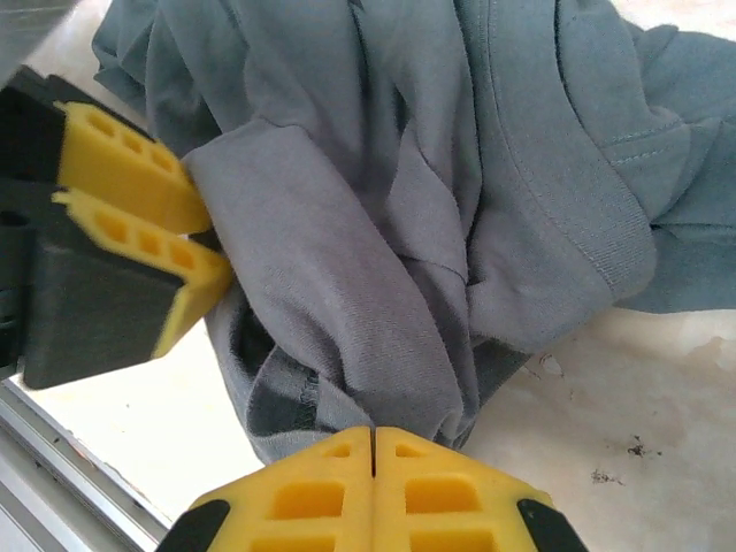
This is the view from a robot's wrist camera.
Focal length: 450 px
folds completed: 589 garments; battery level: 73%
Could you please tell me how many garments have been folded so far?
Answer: 589 garments
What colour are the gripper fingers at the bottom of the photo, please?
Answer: The gripper fingers at the bottom are yellow.
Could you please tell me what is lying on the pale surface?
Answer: A crumpled piece of fabric clothing is lying on the pale surface.
Guess how far the t-shirt located at column 460, row 173 is from the lens. Answer in a sentence.
Answer: The range from the camera to the t-shirt located at column 460, row 173 is 17 centimeters.
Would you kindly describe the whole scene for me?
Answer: A crumpled grey garment lies on a light, slightly marked surface. One gripper with yellow fingers reaches in from the left, and another pair of yellow fingers is at the bottom edge. A metallic rail or frame shows in the lower left corner.
